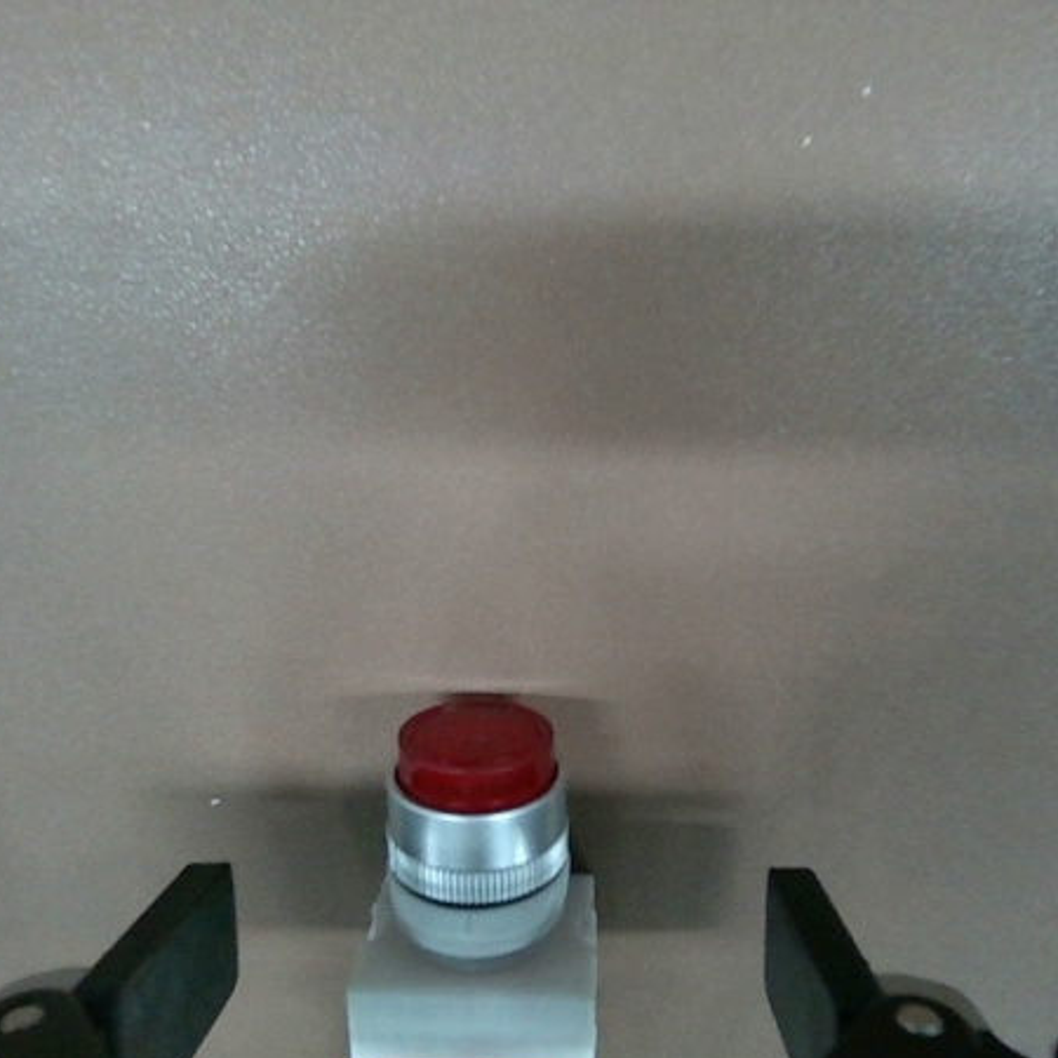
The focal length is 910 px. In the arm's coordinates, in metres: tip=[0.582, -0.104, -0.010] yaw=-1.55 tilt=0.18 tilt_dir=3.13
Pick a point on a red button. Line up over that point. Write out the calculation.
Red button: at (476, 875)
Going straight down, the gripper lands at: (500, 918)
Gap right in the image ≈ 0.000 m
Gap up in the image ≈ 0.028 m
Image right, in the arm's axes = (cos(yaw), sin(yaw)) = (cos(-1.55), sin(-1.55)) = (0.021, -1.000)
Image up, in the arm's axes = (-sin(yaw), cos(yaw)) = (1.000, 0.021)
Move = gap right · image right + gap up · image up = 0.000 · (0.021, -1.000) + 0.028 · (1.000, 0.021) = (0.028, 0.001) m
New position = tip + move = (0.582, -0.104) + (0.028, 0.001) = (0.610, -0.103) m
Distance to move = √(0.028² + 0.001²) = 0.028 m
Lined up before the move (within 0.02 m)? 0.028 ≥ 0.02, so no
